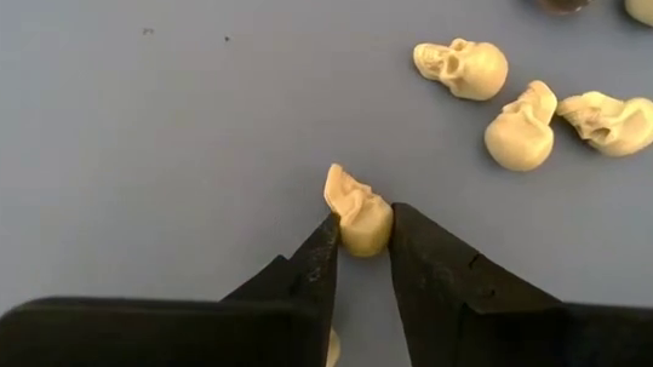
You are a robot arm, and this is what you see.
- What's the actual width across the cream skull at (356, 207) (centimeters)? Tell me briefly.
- The real width of the cream skull at (356, 207) is roughly 1.2 cm.
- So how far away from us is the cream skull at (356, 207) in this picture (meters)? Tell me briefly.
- Looking through the camera, the cream skull at (356, 207) is about 0.097 m away.
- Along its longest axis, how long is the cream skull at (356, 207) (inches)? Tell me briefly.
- Taking its longest dimension, the cream skull at (356, 207) measures about 0.9 in.
